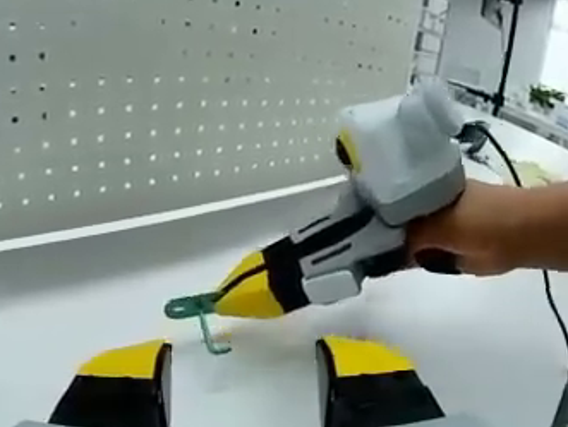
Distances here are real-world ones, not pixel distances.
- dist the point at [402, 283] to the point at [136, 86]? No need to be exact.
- 13 in
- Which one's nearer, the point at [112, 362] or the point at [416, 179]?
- the point at [112, 362]
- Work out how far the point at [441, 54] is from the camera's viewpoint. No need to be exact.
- 170 in
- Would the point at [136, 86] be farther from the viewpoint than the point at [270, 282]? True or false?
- true
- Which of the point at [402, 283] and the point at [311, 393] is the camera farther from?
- the point at [402, 283]
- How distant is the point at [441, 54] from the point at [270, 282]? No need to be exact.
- 203 in
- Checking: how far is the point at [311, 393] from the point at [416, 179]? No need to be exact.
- 6 in
